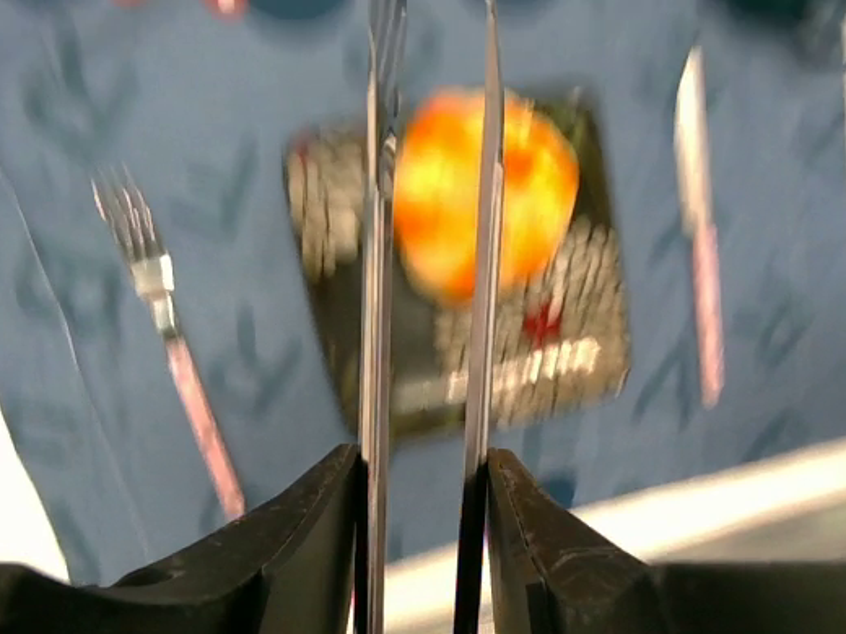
Question: Along the approach axis only, how far from the fingertips to the placemat located at (65, 86) (mm)? Just the number.
Answer: 263

Question: Side offset from my fingertips to the placemat located at (65, 86) (mm)? Just the number. Use signs: + is left.
Answer: 204

